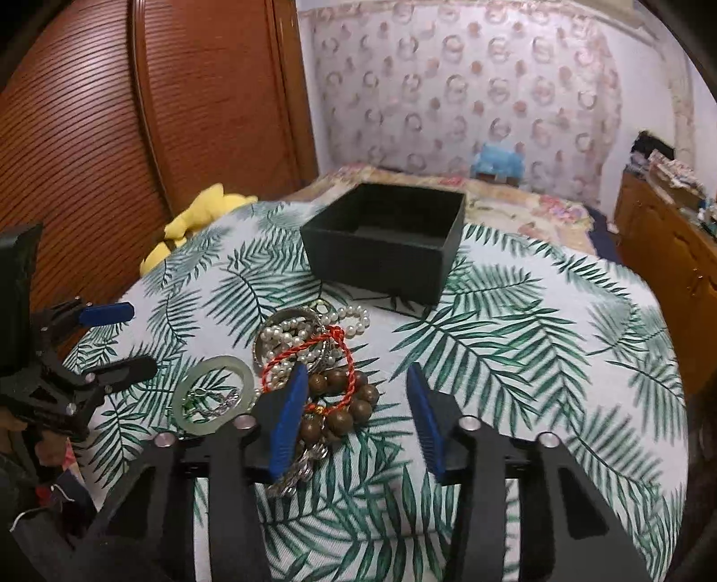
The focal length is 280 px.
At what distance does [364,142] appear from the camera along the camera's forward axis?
1.97 meters

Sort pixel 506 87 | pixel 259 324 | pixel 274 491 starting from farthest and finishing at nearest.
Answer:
pixel 506 87 > pixel 259 324 > pixel 274 491

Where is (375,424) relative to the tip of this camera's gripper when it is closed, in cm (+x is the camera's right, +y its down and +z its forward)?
(1.0, 3.9, 2.9)

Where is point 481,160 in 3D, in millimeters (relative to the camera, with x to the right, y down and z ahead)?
(890, -1010, 1639)

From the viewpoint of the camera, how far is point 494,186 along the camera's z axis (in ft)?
3.81

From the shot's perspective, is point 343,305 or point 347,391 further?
point 343,305

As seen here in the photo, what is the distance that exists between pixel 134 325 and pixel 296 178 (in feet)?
4.21

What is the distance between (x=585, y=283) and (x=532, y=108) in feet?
6.17

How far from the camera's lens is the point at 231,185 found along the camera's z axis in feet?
3.27

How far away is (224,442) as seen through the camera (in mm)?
64

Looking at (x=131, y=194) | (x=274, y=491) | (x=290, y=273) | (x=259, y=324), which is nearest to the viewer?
(x=274, y=491)

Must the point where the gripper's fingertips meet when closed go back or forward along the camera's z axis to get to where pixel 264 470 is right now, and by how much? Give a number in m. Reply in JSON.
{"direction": "back", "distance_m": 0.068}

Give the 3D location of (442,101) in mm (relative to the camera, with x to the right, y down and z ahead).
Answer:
(604, -1418, 1497)

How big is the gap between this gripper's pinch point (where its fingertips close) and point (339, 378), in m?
0.05

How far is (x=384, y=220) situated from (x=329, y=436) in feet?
0.86

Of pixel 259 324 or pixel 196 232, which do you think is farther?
pixel 196 232

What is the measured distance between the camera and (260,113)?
978 mm

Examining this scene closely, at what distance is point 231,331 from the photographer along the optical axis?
0.761 ft

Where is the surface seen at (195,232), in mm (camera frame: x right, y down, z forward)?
(-440, -191, 643)

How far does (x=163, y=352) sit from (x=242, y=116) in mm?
1126

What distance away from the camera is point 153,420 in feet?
0.54

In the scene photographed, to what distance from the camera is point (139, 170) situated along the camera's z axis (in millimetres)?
632

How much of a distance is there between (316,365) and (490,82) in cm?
208.2

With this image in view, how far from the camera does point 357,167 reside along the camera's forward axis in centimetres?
141.1

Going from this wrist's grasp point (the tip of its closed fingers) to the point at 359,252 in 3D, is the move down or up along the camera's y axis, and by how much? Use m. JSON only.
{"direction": "up", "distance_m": 0.077}

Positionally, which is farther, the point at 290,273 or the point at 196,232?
the point at 196,232

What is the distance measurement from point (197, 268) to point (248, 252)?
0.254ft
